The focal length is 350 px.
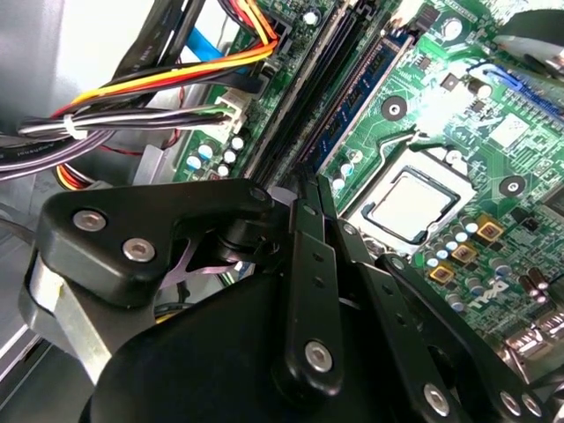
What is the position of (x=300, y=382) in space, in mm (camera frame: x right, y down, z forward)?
(3, 30, 61)

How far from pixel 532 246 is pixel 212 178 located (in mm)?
183

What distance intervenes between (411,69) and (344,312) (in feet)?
0.384

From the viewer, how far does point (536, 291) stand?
0.198 m

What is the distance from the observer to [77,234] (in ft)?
0.233

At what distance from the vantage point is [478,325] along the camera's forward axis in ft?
0.756

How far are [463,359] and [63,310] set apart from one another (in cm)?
10.0

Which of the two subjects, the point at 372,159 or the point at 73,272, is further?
the point at 372,159

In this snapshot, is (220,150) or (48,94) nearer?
(220,150)

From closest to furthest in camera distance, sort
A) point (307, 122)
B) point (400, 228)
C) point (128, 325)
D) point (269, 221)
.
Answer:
point (128, 325) < point (269, 221) < point (307, 122) < point (400, 228)

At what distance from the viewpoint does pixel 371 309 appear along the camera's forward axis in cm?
9.0

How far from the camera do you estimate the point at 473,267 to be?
206 millimetres

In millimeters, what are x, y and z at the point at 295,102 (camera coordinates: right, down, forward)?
(7, -49, 162)

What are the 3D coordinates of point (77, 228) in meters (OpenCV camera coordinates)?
(-0.043, 0.004, 0.072)

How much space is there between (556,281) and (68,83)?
1.000ft

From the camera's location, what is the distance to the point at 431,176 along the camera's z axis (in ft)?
0.576

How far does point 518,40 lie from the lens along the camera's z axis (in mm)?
107

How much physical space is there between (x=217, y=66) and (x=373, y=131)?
8.5 centimetres

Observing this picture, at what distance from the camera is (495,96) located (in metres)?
0.157

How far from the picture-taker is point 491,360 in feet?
0.306

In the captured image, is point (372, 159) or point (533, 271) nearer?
point (372, 159)

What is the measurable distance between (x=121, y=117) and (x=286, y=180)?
85 millimetres

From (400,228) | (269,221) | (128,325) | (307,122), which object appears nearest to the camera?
(128,325)
